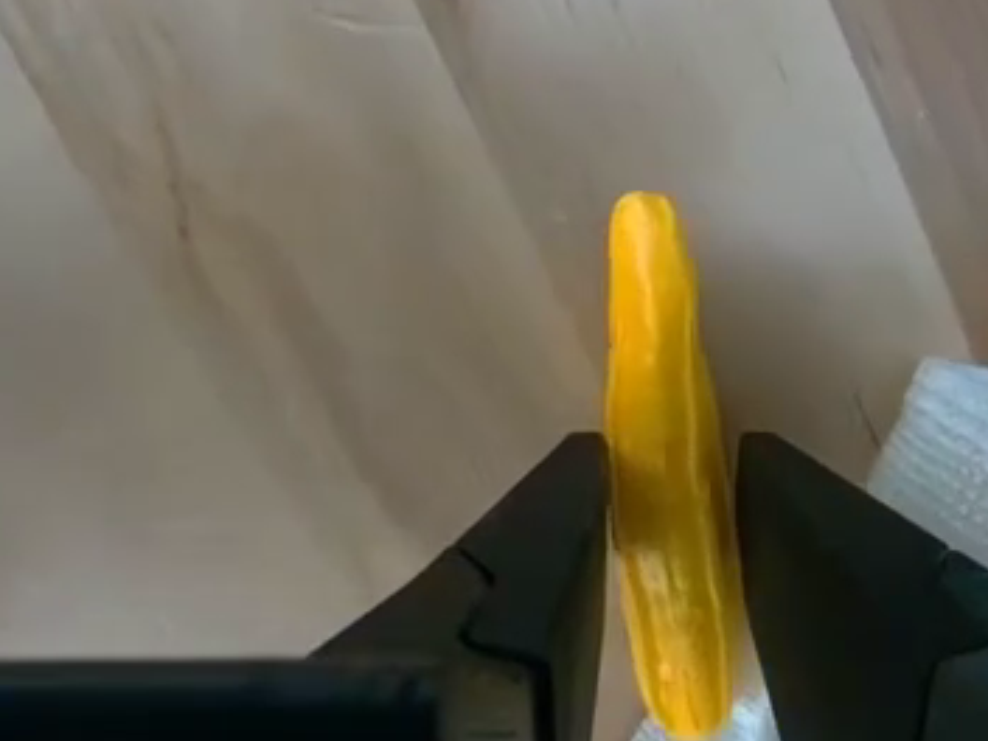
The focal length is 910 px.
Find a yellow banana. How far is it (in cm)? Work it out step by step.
Location: (669, 472)
Edge pixels: (639, 193), (694, 738)
Size in pixels = sqrt((694 - 639)^2 + (738 - 193)^2) = 548 px
True size: about 6.4 cm
Depth = focal length * true size / size in pixels = 910 * 6.4 / 548 = 10.6 cm
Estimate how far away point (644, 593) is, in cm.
10.5
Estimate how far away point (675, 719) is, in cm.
10.7
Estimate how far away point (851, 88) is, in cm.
11.0
